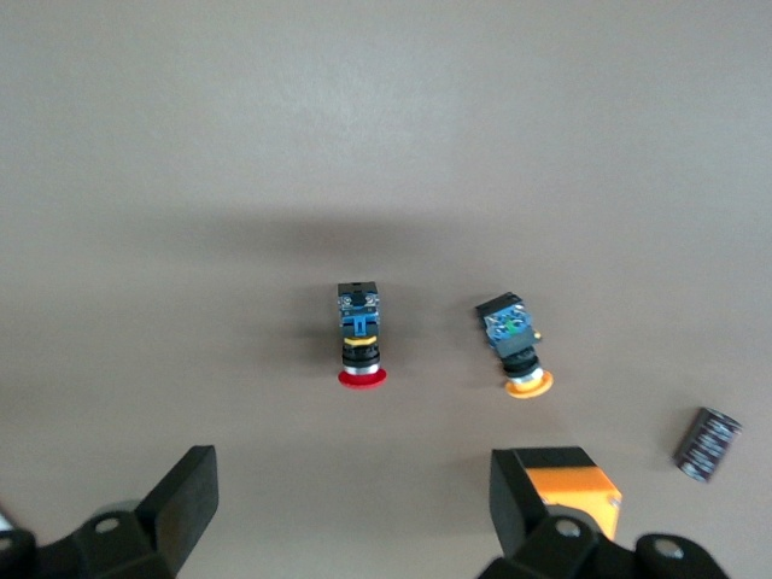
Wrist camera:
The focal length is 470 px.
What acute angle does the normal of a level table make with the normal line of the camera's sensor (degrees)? 16
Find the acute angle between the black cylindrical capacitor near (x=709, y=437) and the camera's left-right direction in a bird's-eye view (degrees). 64
